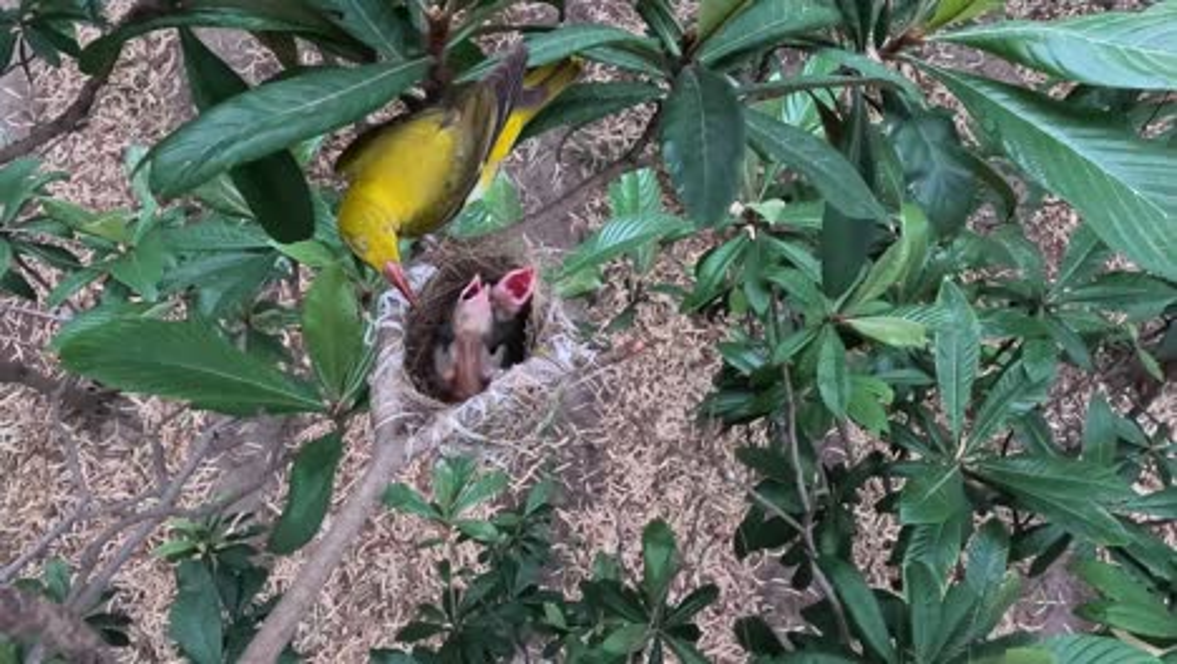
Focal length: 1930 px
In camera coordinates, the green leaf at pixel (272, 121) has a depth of 46.3 in.
